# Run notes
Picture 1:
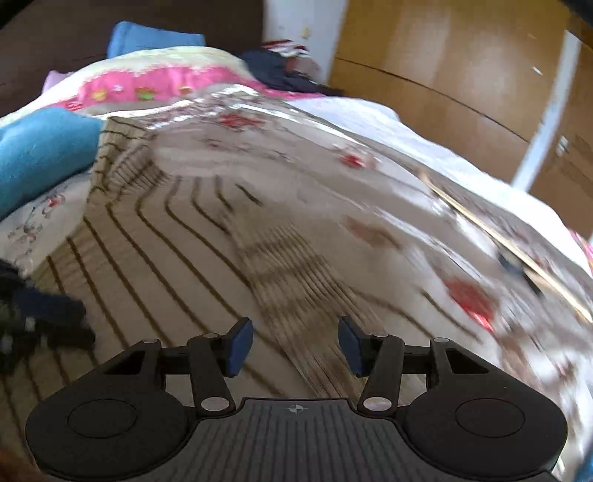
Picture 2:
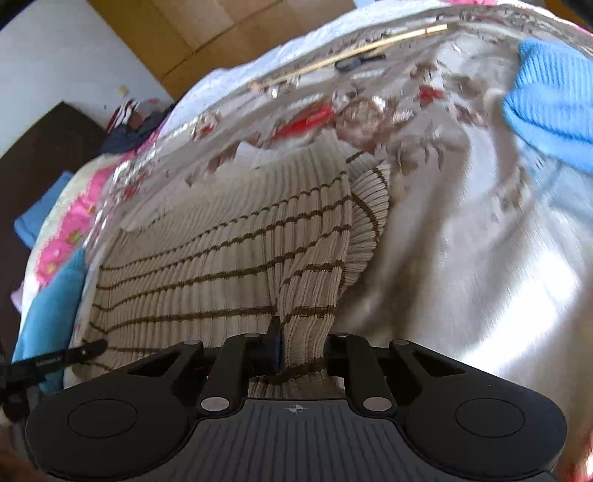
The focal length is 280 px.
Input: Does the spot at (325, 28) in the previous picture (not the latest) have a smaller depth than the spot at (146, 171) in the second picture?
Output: No
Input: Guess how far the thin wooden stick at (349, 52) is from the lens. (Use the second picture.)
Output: 0.445 m
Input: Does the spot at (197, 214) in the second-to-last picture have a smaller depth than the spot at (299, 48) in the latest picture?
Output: Yes
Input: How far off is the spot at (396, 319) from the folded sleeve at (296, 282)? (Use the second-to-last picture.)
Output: 0.087 m
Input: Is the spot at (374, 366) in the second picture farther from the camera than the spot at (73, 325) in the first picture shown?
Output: No
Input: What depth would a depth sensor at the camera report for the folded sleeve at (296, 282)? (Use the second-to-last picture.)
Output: 0.225 m
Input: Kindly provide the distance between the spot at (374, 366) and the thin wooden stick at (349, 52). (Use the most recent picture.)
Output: 0.589 m
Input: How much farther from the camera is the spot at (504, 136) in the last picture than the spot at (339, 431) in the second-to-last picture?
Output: 0.107 m
